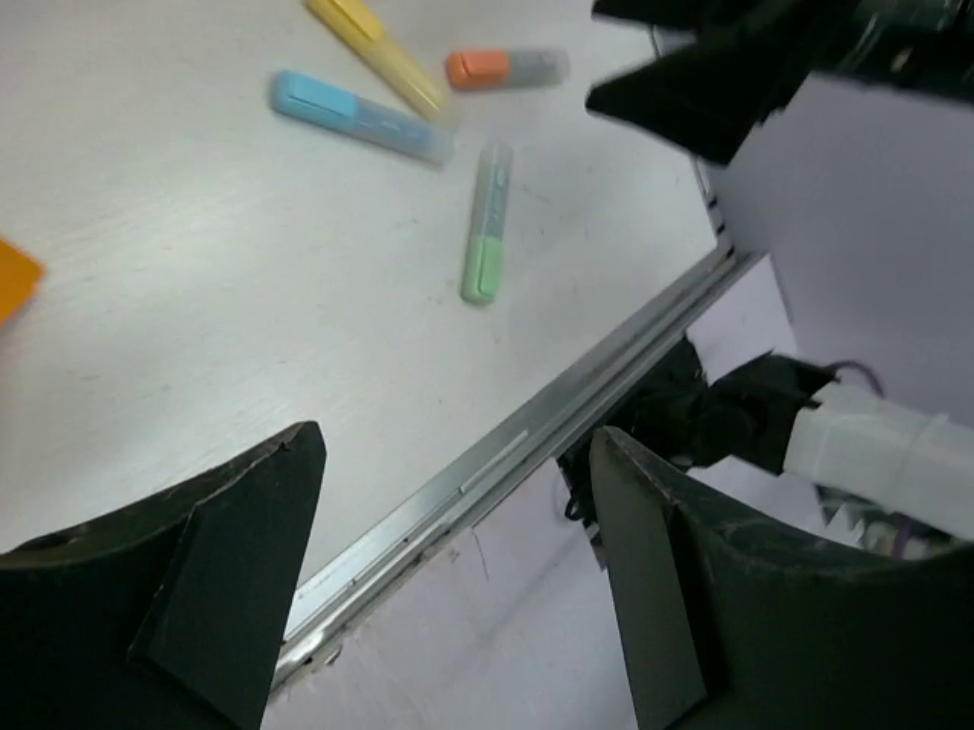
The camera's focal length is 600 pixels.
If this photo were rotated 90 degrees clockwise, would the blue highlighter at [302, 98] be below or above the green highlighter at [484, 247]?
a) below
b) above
b
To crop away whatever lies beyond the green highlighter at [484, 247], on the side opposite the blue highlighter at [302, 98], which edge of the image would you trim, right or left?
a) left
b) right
b
